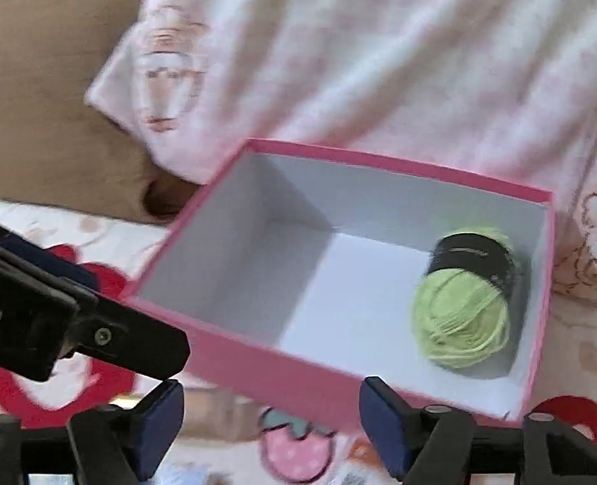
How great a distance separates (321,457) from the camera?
327 mm

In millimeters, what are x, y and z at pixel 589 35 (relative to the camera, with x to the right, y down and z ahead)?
(218, -159, 282)

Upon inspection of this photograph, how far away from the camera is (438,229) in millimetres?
408

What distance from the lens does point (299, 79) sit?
1.357 ft

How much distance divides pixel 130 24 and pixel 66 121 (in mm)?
156

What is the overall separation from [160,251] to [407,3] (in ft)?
0.932

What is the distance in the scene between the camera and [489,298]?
1.057 feet

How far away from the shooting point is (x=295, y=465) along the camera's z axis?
1.069 ft

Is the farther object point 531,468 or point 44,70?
point 44,70

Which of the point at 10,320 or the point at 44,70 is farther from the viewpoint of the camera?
the point at 44,70

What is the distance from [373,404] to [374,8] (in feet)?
1.134

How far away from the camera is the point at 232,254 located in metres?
0.450

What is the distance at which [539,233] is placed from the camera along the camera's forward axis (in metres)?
0.350

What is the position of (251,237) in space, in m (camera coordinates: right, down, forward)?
(-0.047, -0.005, 0.478)

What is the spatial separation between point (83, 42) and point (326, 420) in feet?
1.723

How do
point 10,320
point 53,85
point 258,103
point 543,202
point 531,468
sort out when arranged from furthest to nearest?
point 53,85
point 258,103
point 543,202
point 10,320
point 531,468

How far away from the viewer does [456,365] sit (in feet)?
1.082

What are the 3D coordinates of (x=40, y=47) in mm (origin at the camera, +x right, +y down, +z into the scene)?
(-359, -287, 563)

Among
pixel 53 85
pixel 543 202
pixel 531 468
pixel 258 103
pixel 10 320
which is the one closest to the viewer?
pixel 531 468

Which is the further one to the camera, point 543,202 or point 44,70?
point 44,70

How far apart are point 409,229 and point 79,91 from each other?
430 millimetres

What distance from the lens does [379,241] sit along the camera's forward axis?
45.5 cm

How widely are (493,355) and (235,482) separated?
21.7 centimetres
